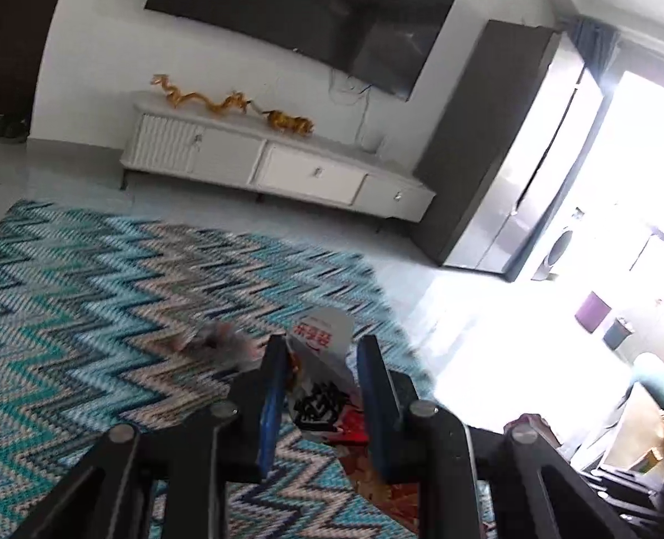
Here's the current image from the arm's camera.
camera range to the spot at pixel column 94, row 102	121.2 centimeters
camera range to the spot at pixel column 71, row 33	93.7 centimeters
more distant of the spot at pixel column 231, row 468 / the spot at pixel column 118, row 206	the spot at pixel column 118, row 206
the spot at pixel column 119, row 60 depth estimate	114.2 centimeters
